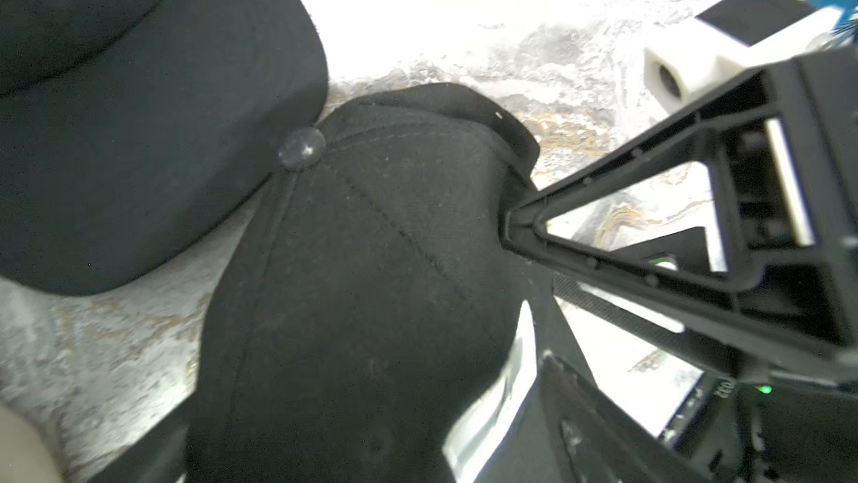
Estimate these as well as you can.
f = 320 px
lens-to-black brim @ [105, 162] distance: 12.8 cm
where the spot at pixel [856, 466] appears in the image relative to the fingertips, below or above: Below
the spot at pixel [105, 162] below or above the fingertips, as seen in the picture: Above
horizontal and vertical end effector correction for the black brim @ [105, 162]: Left: 11.9 cm / up: 4.2 cm
